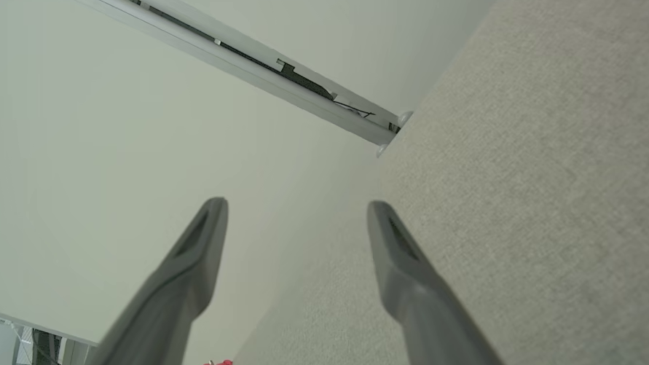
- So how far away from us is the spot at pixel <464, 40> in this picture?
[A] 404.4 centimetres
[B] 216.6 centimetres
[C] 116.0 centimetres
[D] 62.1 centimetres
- D
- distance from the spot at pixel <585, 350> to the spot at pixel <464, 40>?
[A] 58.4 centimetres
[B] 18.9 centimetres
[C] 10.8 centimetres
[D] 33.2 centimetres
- A
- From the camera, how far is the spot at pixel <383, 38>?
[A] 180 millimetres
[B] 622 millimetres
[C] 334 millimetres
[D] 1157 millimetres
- B
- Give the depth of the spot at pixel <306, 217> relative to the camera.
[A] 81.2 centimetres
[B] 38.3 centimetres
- A
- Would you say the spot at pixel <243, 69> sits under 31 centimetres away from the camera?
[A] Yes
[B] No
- B
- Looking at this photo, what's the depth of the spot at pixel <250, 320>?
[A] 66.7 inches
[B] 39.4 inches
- B
